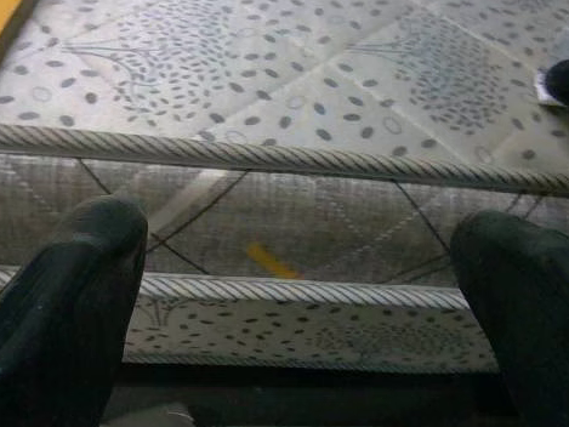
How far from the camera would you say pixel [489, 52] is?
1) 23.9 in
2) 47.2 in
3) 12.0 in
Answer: 3) 12.0 in
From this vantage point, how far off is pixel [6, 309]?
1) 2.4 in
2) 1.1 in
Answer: 1) 2.4 in
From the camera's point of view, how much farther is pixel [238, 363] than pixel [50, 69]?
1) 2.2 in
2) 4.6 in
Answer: 2) 4.6 in
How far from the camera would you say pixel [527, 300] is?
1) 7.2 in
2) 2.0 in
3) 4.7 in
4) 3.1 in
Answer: 4) 3.1 in
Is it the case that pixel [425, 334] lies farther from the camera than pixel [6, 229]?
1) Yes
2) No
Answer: 1) Yes
